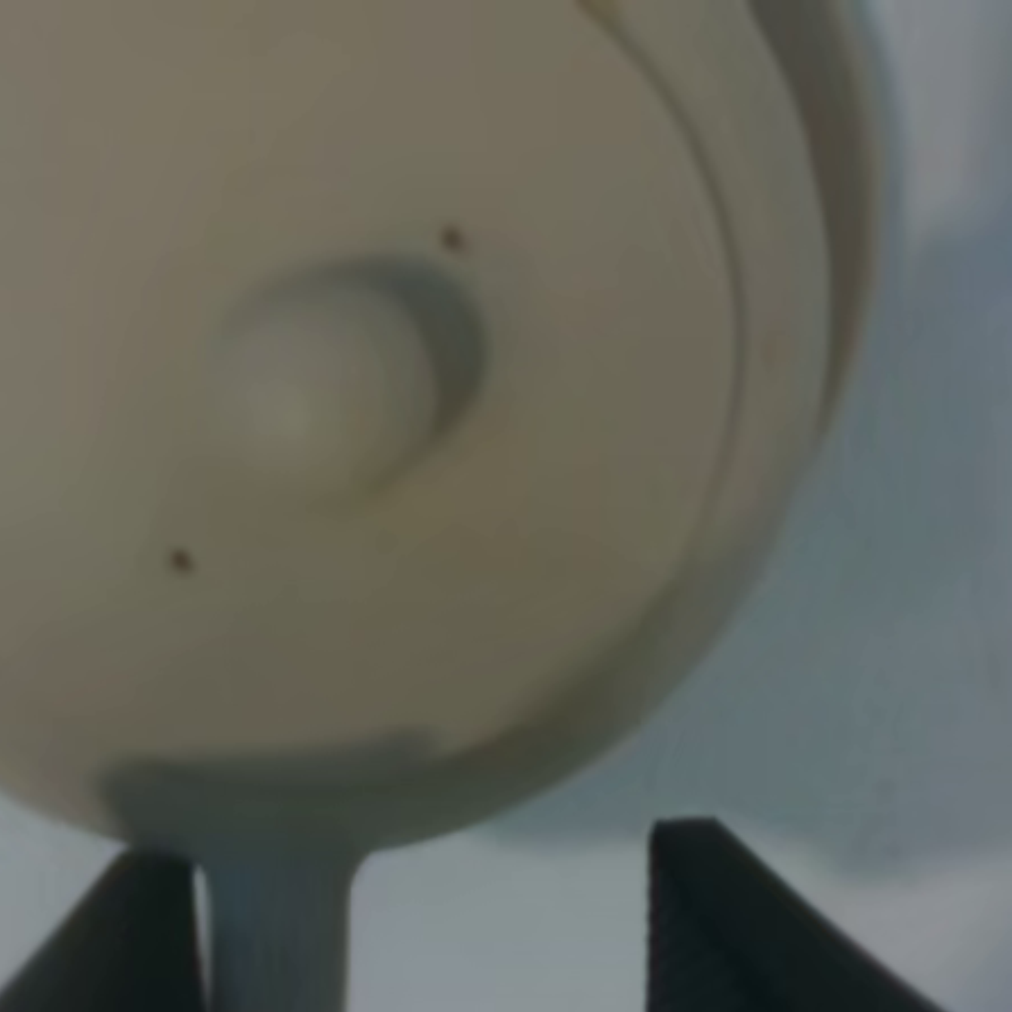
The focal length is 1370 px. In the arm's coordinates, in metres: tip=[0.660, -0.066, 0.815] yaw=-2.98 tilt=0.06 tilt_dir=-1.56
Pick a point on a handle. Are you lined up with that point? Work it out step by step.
Handle: at (268, 974)
Spot straight below the gripper: (358, 643)
Error right in the picture ≈ -0.010 m
Error up in the picture ≈ -0.002 m
Picture right, in the arm's axes = (cos(yaw), sin(yaw)) = (cos(-2.98), sin(-2.98)) = (-0.987, -0.161)
Picture up, in the arm's axes = (-sin(yaw), cos(yaw)) = (0.161, -0.987)
Move = error right * picture right + error up * picture up = -0.010 * (-0.987, -0.161) + (-0.002) * (0.161, -0.987) = (0.010, 0.004) m
New position = tip + move = (0.660, -0.066) + (0.010, 0.004) = (0.670, -0.062) m
Distance to move = sqrt(0.010^2 + 0.004^2) = 0.011 m
Lined up (within 0.02 m)? 0.011 < 0.02, so yes
